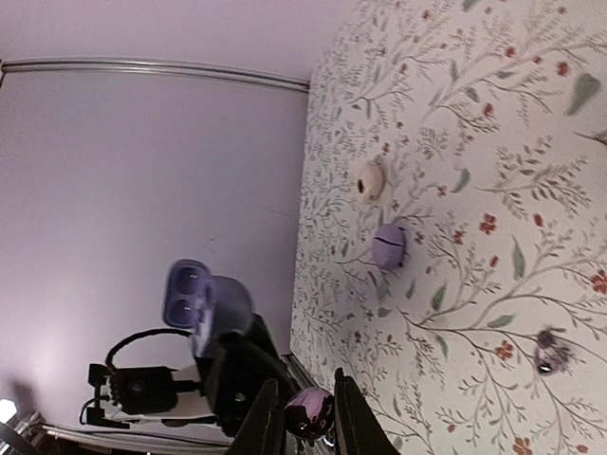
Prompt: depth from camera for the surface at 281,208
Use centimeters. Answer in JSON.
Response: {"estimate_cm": 82.9}

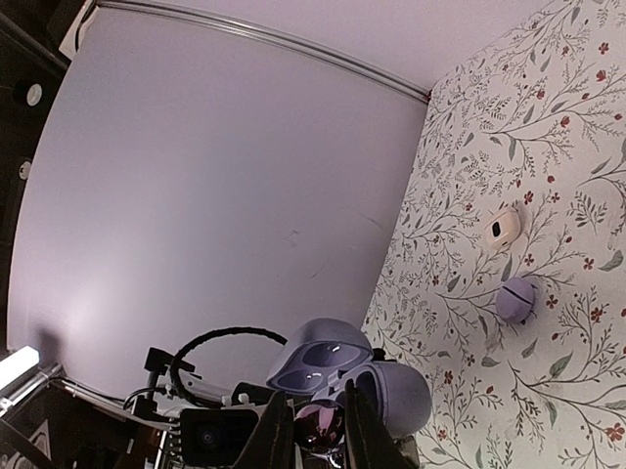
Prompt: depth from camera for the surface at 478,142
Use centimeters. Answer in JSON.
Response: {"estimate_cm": 48.6}

